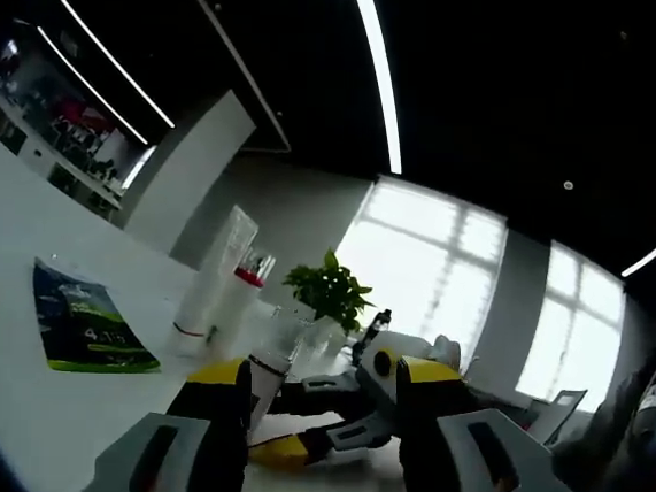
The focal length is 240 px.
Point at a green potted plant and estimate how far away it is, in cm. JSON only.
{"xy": [325, 287], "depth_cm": 94.3}
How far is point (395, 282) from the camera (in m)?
2.30
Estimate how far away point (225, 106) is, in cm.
230.8
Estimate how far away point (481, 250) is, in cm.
221.6
